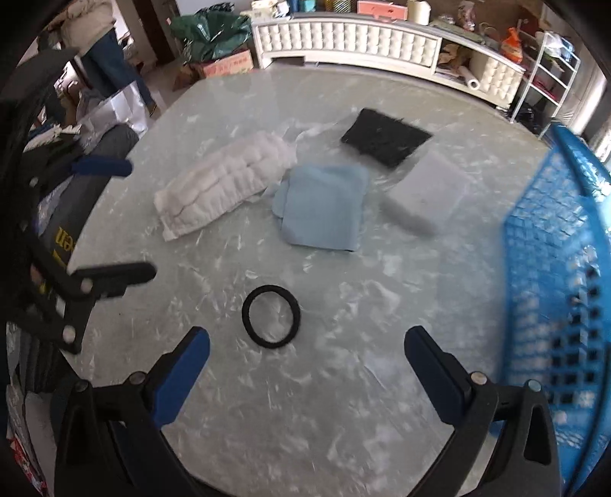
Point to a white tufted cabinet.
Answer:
(344, 42)

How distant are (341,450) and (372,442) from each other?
0.023 metres

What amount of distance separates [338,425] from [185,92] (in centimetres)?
55.9

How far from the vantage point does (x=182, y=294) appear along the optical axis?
17.6 centimetres

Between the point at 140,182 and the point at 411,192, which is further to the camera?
the point at 140,182

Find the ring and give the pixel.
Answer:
(271, 317)

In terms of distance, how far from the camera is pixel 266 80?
306mm

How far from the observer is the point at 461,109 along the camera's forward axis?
254 millimetres

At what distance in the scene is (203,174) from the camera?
0.698 ft

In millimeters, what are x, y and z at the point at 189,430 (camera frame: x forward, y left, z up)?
(132, 94, -136)

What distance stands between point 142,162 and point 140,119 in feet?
3.771

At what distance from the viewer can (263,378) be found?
0.148m

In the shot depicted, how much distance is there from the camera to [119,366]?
153mm

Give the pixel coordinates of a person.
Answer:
(99, 46)

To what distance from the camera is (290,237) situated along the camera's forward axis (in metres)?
0.186

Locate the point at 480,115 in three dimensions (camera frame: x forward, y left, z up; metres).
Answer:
(0.250, -0.285, 0.238)

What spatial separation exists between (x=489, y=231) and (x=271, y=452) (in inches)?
10.43

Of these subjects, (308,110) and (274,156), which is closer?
(274,156)

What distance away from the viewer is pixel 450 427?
0.118 meters

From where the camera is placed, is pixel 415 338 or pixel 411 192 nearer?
pixel 415 338
